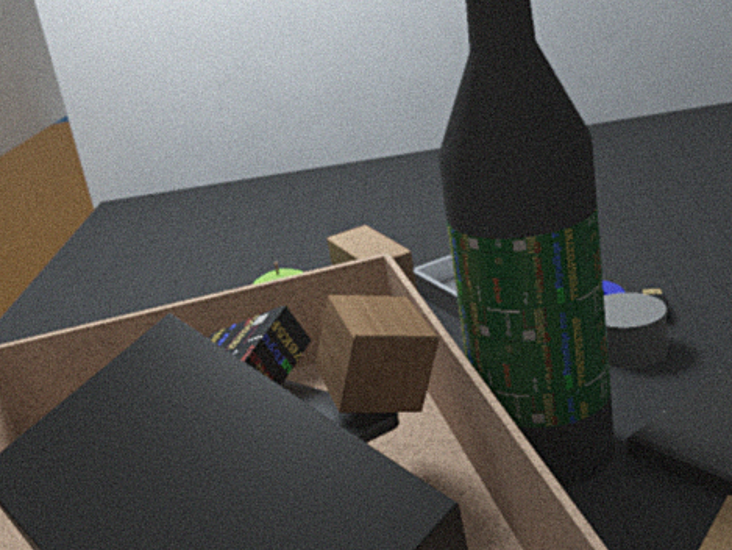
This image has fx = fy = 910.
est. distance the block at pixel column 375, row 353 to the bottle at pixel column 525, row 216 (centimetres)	11
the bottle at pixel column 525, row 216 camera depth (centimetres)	46
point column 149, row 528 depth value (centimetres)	36
